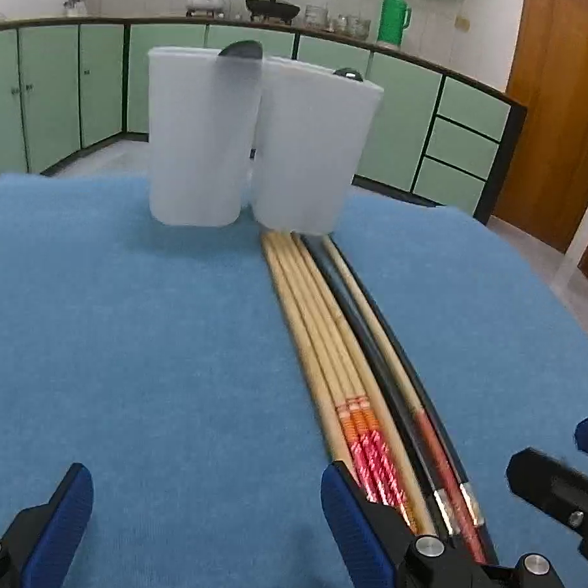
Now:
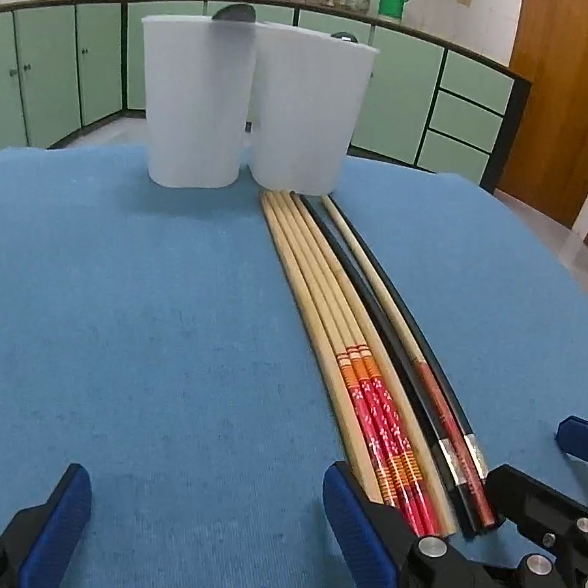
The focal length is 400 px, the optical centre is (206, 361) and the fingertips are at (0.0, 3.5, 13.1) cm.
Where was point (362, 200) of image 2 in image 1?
[362, 240]
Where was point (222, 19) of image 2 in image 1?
[229, 56]
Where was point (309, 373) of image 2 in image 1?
[308, 423]
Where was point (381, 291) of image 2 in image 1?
[380, 338]
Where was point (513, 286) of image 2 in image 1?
[509, 326]
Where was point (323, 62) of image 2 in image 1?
[328, 102]
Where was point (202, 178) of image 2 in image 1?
[203, 216]
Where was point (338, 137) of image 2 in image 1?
[341, 177]
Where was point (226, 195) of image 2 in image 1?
[227, 235]
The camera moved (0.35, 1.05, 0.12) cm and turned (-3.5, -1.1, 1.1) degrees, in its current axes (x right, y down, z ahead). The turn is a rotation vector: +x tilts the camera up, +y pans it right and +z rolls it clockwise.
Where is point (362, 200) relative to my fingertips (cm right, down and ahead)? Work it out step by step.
In image 1: (362, 240)
Lens distortion: too large to triangulate
Estimated depth ≈ 27.3 cm
Right of the camera ≈ 12.0 cm
Down from the camera ≈ -12.4 cm
From the fingertips = (right, down, depth) - fingertips = (12.0, -12.4, 27.3) - (0.0, 3.5, 13.1) = (12.0, -15.9, 14.2) cm
If I closed now, would that point be between the fingertips? no
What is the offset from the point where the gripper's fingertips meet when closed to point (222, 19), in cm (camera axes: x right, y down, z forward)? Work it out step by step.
In image 1: (229, 56)
Lens distortion: too large to triangulate
Estimated depth ≈ 16.1 cm
Right of the camera ≈ 0.9 cm
Down from the camera ≈ -19.0 cm
From the fingertips = (right, down, depth) - fingertips = (0.9, -19.0, 16.1) - (0.0, 3.5, 13.1) = (0.9, -22.5, 3.0) cm
If I closed now, would that point be between the fingertips? no
